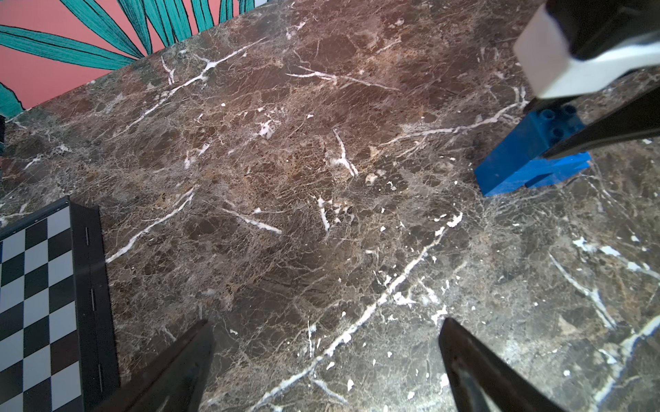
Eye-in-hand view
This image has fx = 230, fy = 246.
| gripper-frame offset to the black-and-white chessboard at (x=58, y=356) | Left by 252 millimetres / down by 136 millimetres / forward by 71 millimetres. |
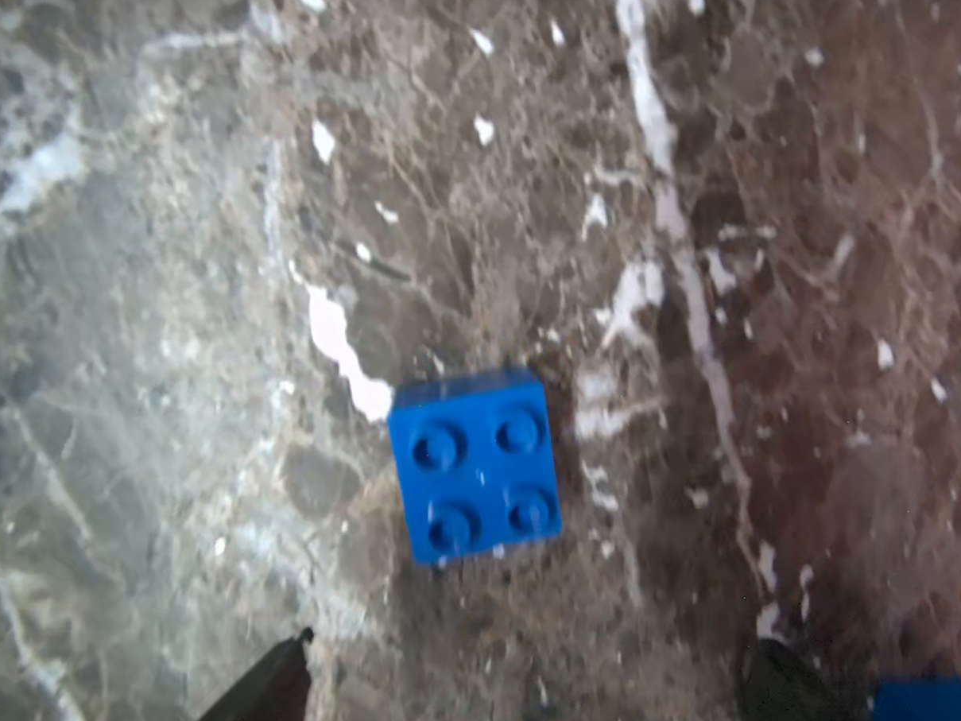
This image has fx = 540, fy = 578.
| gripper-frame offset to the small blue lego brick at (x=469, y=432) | Left by 12 millimetres / up by 28 millimetres / forward by 27 millimetres. |
